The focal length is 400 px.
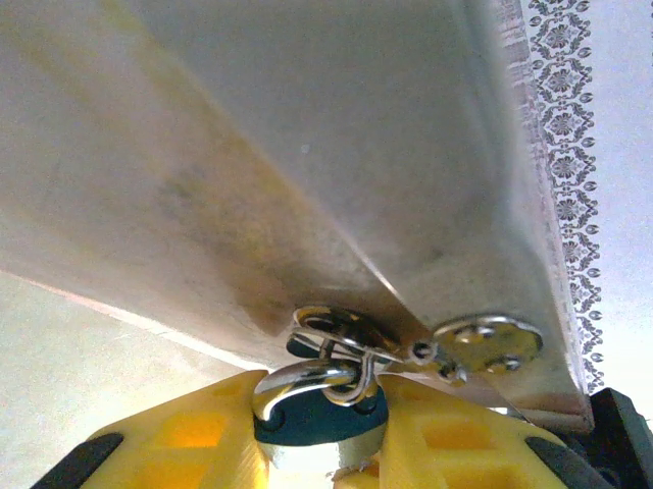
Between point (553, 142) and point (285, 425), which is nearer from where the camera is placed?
point (285, 425)

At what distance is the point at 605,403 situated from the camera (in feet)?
0.443

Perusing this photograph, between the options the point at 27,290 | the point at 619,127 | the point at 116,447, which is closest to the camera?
the point at 116,447

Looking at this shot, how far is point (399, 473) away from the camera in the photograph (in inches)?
2.59

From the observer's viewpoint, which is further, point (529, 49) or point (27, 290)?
point (529, 49)

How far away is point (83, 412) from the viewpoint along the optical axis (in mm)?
104

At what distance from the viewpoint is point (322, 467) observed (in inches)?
3.20

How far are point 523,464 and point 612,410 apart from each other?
10.4 cm

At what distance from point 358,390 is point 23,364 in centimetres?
7.9

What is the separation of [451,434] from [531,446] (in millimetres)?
14

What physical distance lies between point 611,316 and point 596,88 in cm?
30.8

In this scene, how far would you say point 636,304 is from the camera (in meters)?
0.524

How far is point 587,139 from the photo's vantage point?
0.539 metres

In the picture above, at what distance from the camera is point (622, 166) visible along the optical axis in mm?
519

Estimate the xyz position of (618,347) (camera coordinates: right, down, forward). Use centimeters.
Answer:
(40.6, 13.6, 53.9)

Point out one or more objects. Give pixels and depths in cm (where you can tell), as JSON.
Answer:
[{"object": "hasp", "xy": [480, 344]}, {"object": "padlock", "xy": [311, 408], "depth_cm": 7.9}]

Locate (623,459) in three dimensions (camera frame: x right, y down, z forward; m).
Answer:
(0.094, 0.066, 0.123)

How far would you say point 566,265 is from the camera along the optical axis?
564 millimetres
